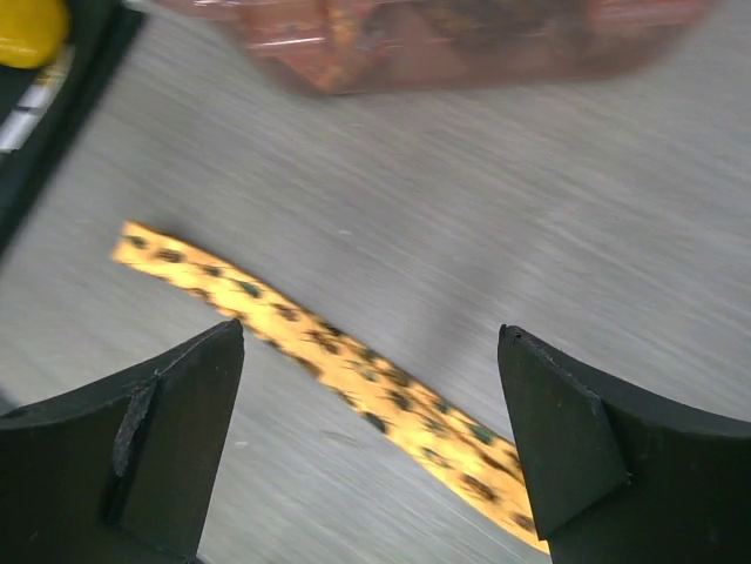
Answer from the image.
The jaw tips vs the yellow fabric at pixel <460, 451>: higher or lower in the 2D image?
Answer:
Higher
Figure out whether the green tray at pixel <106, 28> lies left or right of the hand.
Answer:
Left
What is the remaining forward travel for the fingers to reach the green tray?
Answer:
~366 mm
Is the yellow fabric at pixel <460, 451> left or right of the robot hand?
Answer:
Right
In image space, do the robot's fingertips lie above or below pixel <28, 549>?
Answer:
Above
